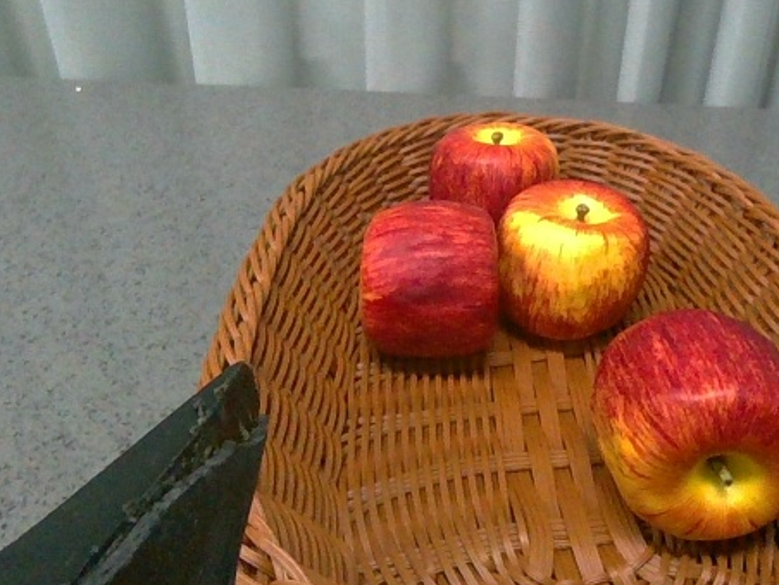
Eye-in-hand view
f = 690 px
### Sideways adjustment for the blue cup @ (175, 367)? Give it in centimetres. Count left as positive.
Not visible.

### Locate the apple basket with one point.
(316, 301)

